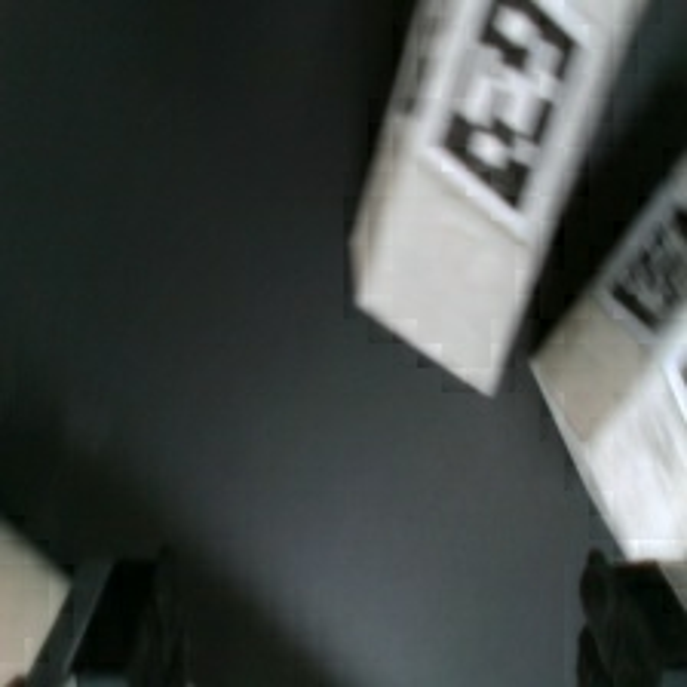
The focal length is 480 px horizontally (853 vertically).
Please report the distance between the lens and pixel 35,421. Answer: Approximately 128 mm
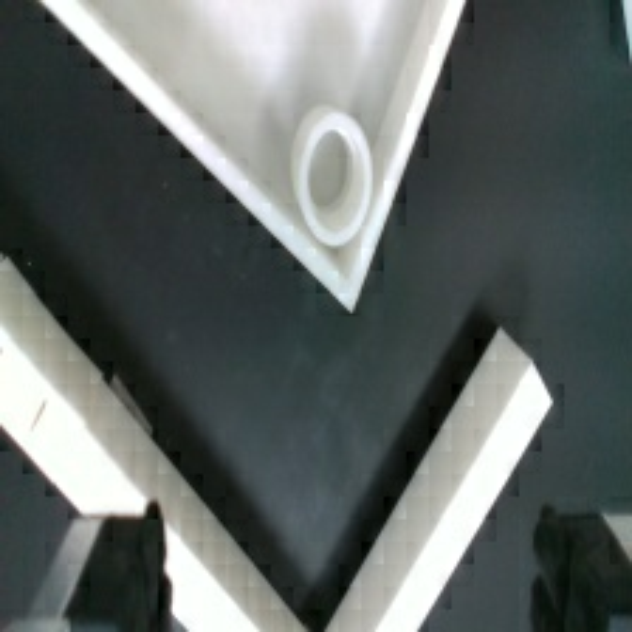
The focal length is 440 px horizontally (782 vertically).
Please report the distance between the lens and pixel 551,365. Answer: Approximately 265 mm
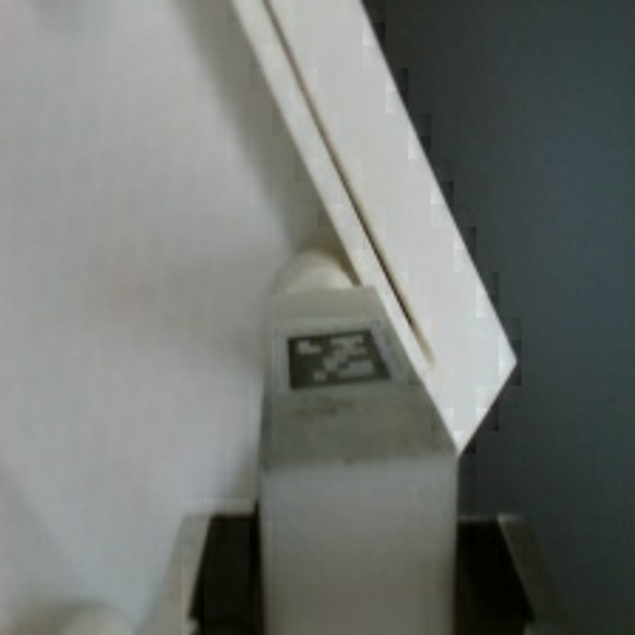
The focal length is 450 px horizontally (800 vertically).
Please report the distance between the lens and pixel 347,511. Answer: Approximately 70 mm
